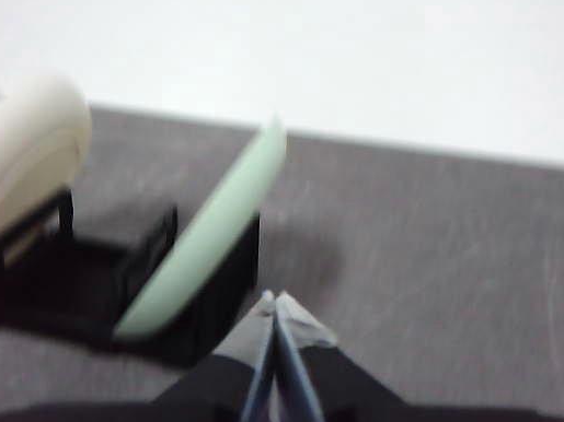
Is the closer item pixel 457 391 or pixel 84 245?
pixel 457 391

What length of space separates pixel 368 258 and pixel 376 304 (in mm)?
71

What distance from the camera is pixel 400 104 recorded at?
2.469 feet

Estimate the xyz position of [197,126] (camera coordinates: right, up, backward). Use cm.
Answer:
(-13.6, 13.7, -79.2)

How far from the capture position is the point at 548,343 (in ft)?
1.359

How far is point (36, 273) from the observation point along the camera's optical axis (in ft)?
1.405

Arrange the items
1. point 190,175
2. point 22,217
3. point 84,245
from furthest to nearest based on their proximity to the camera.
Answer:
point 190,175
point 84,245
point 22,217

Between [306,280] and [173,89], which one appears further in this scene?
[173,89]

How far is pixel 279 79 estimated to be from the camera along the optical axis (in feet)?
2.542

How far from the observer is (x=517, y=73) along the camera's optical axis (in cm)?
70.1

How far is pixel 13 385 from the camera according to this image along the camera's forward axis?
34.2cm

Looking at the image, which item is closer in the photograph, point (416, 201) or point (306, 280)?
point (306, 280)

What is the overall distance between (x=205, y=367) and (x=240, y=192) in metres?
0.199

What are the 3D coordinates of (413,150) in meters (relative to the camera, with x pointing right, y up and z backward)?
(0.201, 0.093, -0.758)

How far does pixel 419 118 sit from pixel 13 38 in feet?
2.257

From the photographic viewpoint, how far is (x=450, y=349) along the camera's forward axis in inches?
15.83

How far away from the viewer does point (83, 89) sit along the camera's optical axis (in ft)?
2.803

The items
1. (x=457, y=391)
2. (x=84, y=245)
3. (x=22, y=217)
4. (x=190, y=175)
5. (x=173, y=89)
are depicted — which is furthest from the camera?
(x=173, y=89)

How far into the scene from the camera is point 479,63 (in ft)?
2.312

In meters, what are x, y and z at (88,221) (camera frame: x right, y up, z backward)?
(-0.210, -0.011, -0.534)

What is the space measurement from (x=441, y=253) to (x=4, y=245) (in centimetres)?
40.6

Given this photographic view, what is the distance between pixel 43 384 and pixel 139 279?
98 mm

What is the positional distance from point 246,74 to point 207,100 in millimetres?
82
